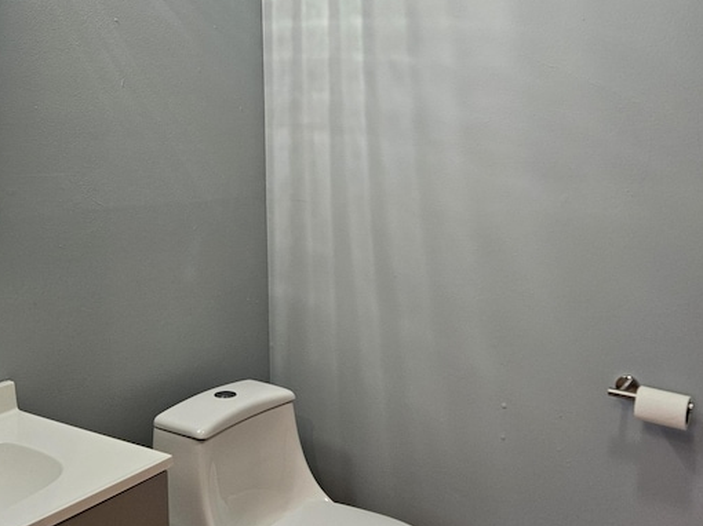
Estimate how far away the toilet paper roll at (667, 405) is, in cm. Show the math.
Edges: (633, 401), (691, 413)
Physical size ≈ 12.4 cm
Size in pixels = √((691 - 633)² + (413 - 401)²) = 59 px
Focal length ≈ 800 px
Distance = focal length × physical size / size in pixels = 800 × 12.4 / 59 = 168.1 cm
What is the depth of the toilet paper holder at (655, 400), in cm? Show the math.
Edges: (607, 388), (690, 418)
Physical size ≈ 19.5 cm
Size in pixels = √((690 - 607)² + (418 - 388)²) = 88 px
Distance = focal length × physical size / size in pixels = 800 × 19.5 / 88 = 177.3 cm
